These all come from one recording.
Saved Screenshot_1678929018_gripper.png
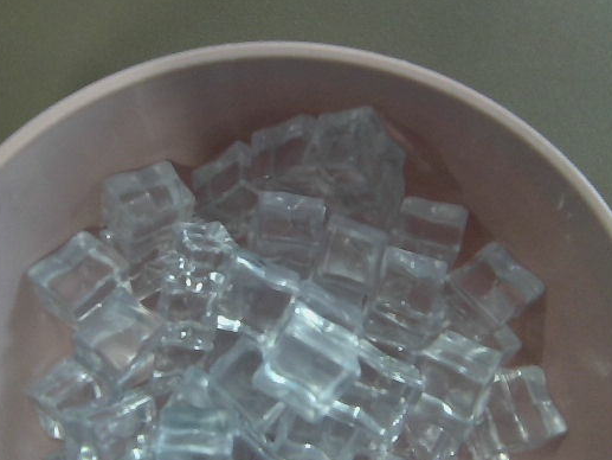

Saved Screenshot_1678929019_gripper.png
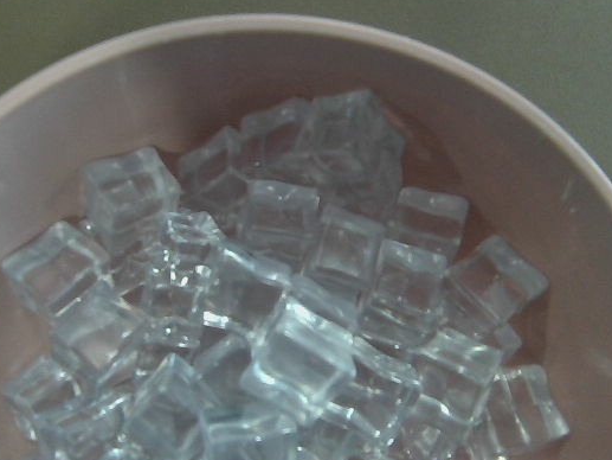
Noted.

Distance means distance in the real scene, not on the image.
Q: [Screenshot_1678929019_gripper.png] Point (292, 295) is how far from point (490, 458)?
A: It's about 8.5 cm.
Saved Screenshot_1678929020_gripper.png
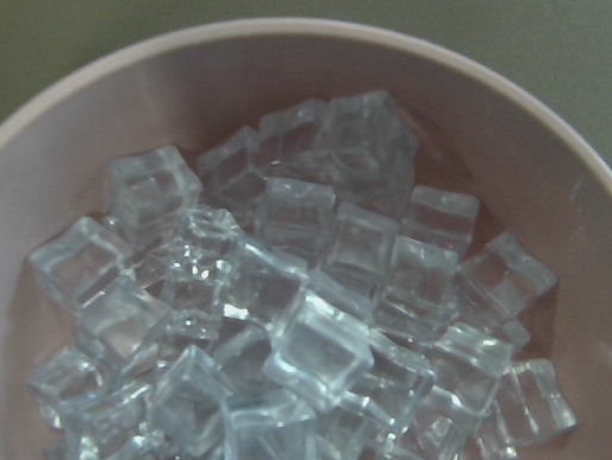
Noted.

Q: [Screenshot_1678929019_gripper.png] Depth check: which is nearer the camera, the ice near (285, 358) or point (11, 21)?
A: The ice near (285, 358) is in front.
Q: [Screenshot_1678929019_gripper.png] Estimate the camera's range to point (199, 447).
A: Point (199, 447) sits about 16.1 cm away.
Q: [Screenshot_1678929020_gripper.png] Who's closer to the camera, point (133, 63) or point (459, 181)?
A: That's point (133, 63).
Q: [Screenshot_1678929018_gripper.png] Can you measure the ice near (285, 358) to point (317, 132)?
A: Around 6.8 cm, point to point.
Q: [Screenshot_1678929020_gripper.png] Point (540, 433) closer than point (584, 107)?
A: Yes.
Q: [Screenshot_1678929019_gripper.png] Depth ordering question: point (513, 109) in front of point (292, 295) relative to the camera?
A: Yes.
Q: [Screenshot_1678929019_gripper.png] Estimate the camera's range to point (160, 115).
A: Roughly 15.2 cm from the viewpoint.
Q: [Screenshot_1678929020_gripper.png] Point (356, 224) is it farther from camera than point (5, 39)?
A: No.
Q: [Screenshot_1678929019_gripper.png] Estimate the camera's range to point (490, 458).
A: Looks like 17.8 cm.
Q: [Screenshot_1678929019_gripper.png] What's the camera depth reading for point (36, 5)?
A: About 20.3 cm.
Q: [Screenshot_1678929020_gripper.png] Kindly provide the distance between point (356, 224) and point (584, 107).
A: Estimated: 12.1 cm.
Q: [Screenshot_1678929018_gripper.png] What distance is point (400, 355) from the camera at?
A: Approximately 17.5 cm.
